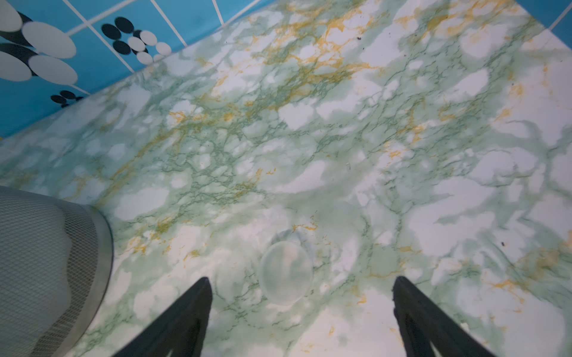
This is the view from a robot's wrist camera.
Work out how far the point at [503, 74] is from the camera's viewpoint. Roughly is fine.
9 inches
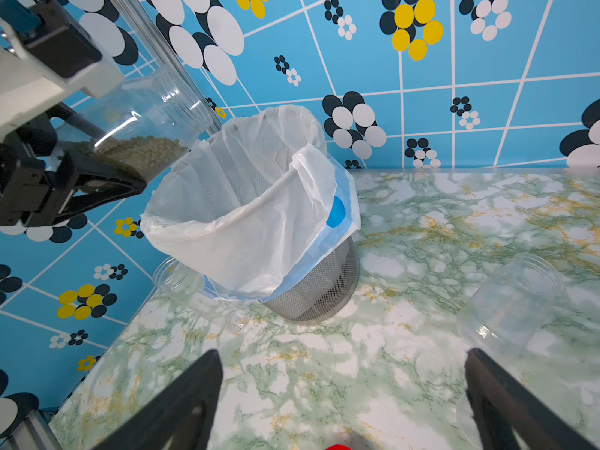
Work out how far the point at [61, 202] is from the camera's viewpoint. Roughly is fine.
10 inches
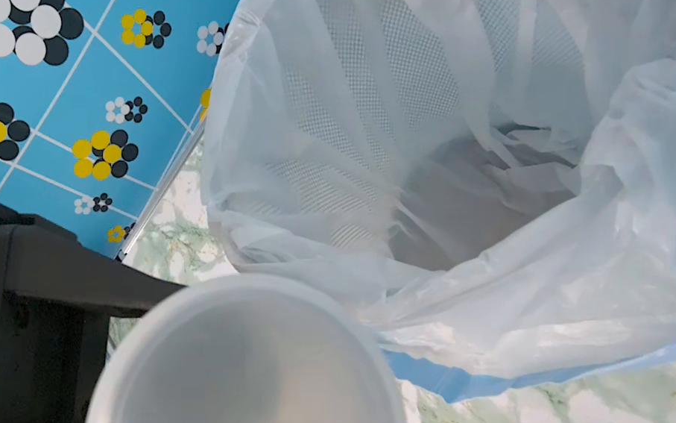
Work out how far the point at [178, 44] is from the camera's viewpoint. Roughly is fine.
28 inches
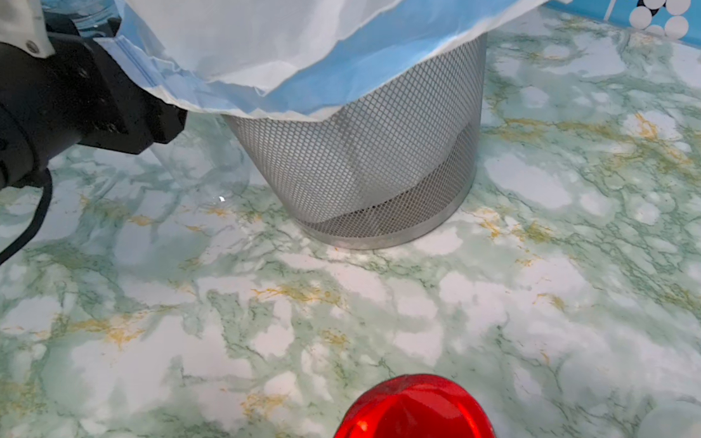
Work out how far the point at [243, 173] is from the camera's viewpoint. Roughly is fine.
17 inches
